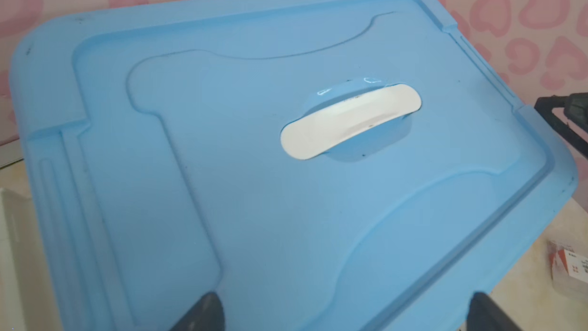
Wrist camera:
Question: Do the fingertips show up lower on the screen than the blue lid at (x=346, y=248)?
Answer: yes

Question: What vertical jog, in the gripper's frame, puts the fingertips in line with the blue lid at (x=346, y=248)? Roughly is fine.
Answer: down: 37 mm

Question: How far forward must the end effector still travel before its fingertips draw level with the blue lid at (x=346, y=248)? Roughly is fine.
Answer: approximately 59 mm

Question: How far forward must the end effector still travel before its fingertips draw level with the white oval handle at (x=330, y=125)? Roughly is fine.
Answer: approximately 117 mm

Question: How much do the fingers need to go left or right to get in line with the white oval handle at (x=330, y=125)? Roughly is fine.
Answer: left: 5 mm

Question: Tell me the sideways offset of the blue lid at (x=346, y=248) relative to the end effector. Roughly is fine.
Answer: right: 4 mm

